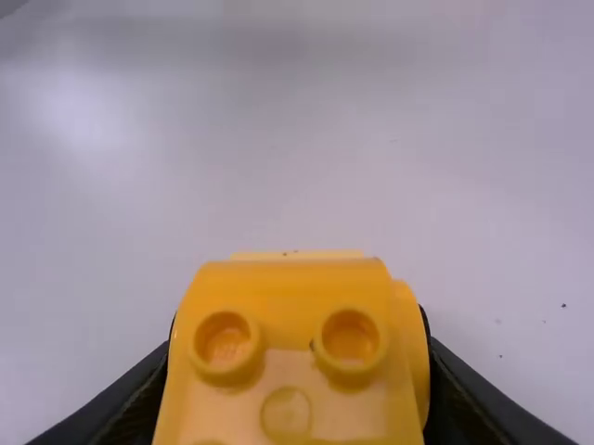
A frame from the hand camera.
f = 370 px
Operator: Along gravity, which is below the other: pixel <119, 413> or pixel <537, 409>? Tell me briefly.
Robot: Pixel <537, 409> is lower.
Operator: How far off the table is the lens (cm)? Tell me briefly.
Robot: It's 10.9 cm up.
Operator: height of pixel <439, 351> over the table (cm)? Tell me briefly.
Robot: It's 2.8 cm up.
